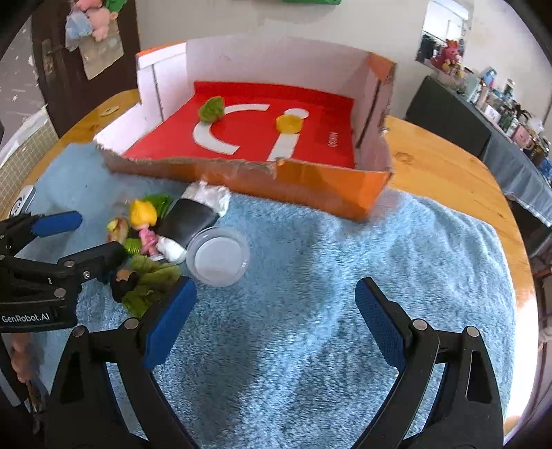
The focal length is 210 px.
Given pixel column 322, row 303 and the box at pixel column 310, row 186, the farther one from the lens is the box at pixel column 310, row 186.
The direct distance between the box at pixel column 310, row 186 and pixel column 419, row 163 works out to 208 millimetres.
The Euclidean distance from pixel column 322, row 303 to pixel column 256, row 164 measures 87 millimetres.
